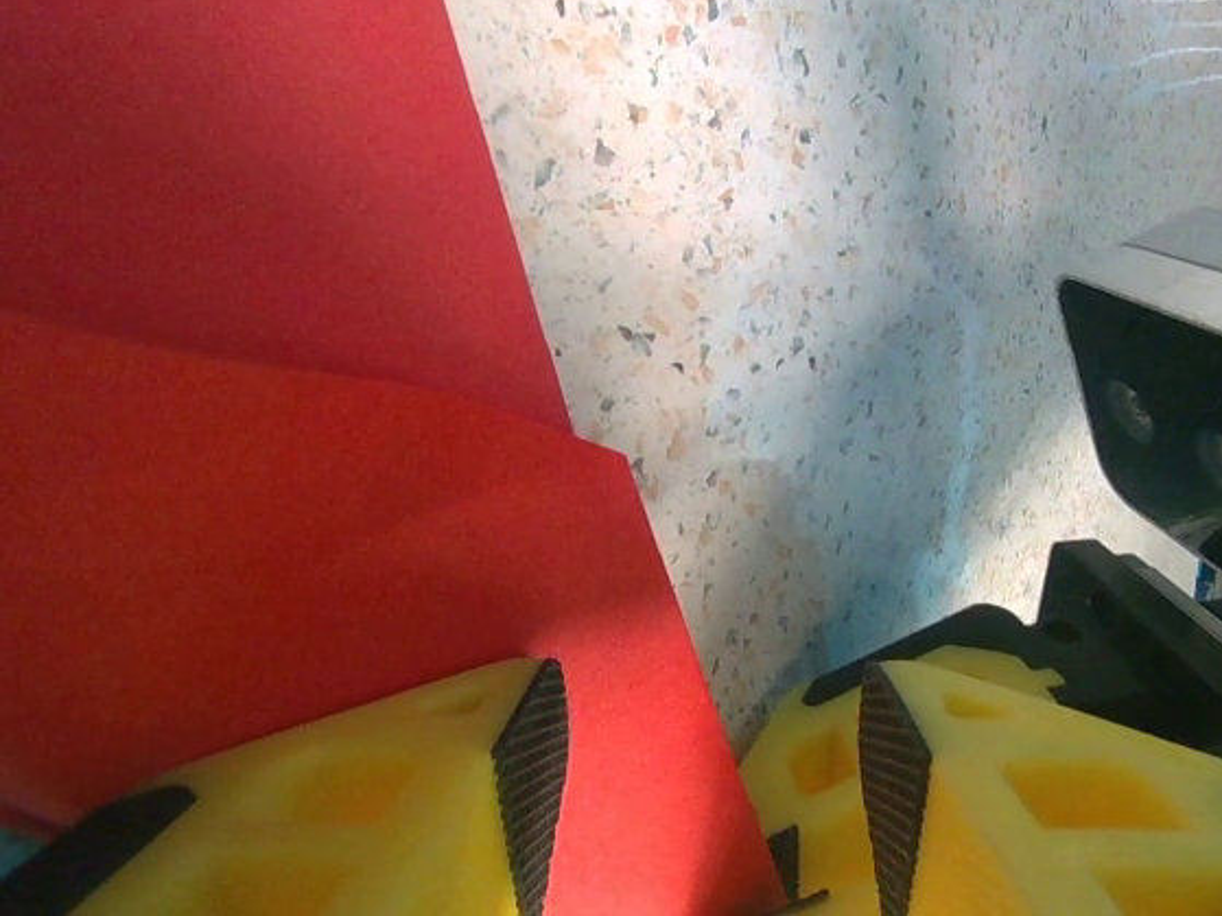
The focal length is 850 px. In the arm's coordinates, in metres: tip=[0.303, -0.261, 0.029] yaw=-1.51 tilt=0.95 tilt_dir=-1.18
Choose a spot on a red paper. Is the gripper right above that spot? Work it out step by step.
Red paper: pixel (250, 549)
Spot straight below the gripper: (616, 662)
Error right in the picture: about -0.039 m
Error up in the picture: about 0.026 m
Picture right, in the arm's axes = (cos(yaw), sin(yaw)) = (cos(-1.51), sin(-1.51)) = (0.061, -0.998)
Picture up, in the arm's axes = (-sin(yaw), cos(yaw)) = (0.998, 0.061)
Move = error right * picture right + error up * picture up = -0.039 * (0.061, -0.998) + 0.026 * (0.998, 0.061) = (0.024, 0.041) m
New position = tip + move = (0.303, -0.261) + (0.024, 0.041) = (0.327, -0.220) m
Distance to move = sqrt(0.024^2 + 0.041^2) = 0.048 m
Lined up (within 0.02 m)? 0.048 >= 0.02, so no
